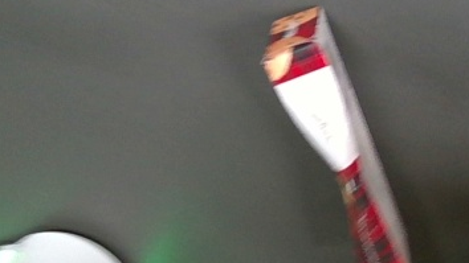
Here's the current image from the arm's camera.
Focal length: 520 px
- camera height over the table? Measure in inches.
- 15.5in
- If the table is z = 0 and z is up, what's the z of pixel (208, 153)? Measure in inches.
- 0.0in
